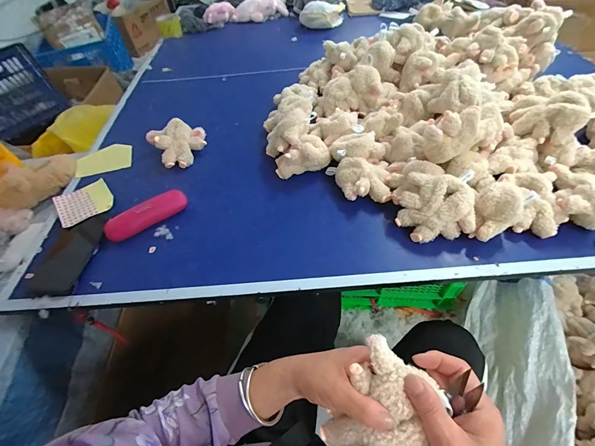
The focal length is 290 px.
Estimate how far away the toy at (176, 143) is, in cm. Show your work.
Edge pixels: (161, 160), (204, 130)
True span ≈ 12.3 cm
Apparent span = √((204 - 161)² + (160 - 130)²) = 52 px
Depth = focal length × true span / apparent span = 290 × 12.3 / 52 = 68.6 cm
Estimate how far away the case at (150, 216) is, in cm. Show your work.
Edge pixels: (105, 236), (185, 194)
True span ≈ 17.1 cm
Apparent span = √((185 - 105)² + (236 - 194)²) = 90 px
Depth = focal length × true span / apparent span = 290 × 17.1 / 90 = 55.1 cm
